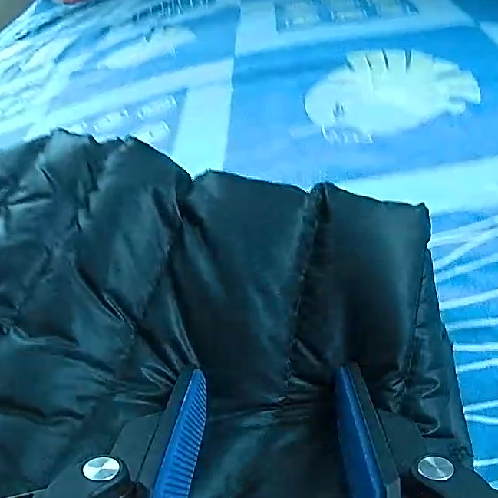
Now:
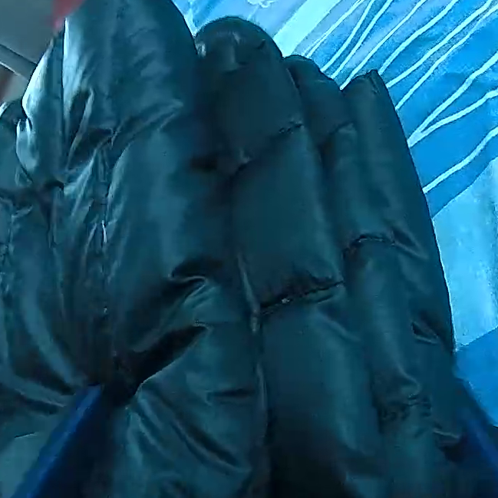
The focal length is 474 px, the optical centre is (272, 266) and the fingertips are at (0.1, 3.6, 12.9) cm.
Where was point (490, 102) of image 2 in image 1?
out of view
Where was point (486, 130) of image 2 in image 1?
out of view
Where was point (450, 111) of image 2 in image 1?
[490, 413]
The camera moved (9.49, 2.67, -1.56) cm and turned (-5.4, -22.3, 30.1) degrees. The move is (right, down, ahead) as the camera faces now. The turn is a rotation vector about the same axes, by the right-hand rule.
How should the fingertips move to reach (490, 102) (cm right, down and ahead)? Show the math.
Match in image 1: out of view, so can't triangulate
Depth by eye ≈ 11.9 cm
Right of the camera ≈ 6.2 cm
Down from the camera ≈ -4.7 cm
From the fingertips = (right, down, depth) - fingertips = (6.2, -4.7, 11.9) - (0.1, 3.6, 12.9) = (6.1, -8.3, -1.0) cm
If I closed now, would that point be between the fingertips? no
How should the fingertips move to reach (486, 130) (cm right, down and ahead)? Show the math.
Match in image 1: out of view, so can't triangulate
Depth by eye ≈ 11.7 cm
Right of the camera ≈ 5.9 cm
Down from the camera ≈ -3.7 cm
From the fingertips = (right, down, depth) - fingertips = (5.9, -3.7, 11.7) - (0.1, 3.6, 12.9) = (5.8, -7.3, -1.2) cm
If I closed now, would that point be between the fingertips? no
